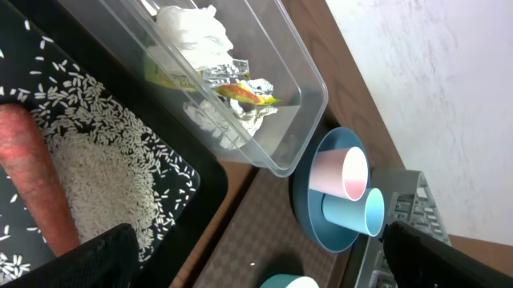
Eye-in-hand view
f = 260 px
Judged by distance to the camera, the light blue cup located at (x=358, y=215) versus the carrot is farther.
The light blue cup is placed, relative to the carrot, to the right in this shot.
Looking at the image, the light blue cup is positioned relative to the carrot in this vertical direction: down.
